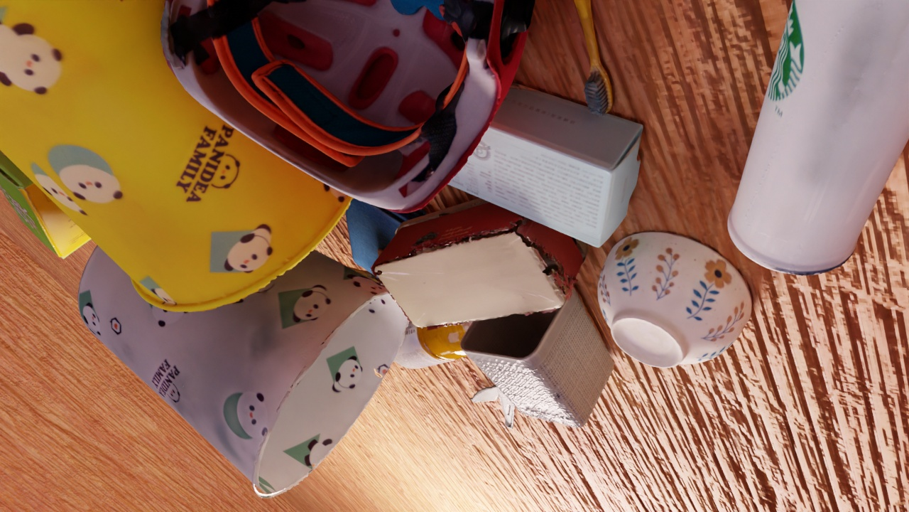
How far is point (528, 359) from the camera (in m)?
0.563
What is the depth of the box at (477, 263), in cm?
54.4
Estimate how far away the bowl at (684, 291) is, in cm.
48.9
